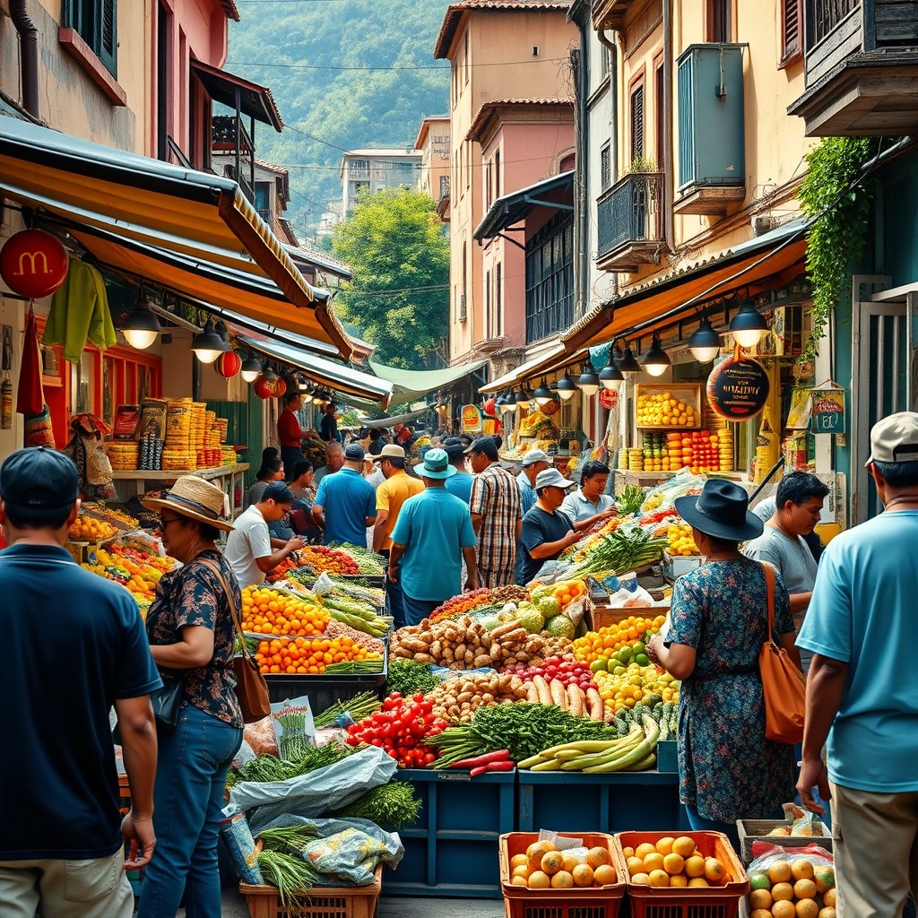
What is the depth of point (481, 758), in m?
6.16
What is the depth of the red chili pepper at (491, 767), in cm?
613.3
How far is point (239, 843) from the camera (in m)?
5.34
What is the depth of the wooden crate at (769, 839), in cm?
461.3
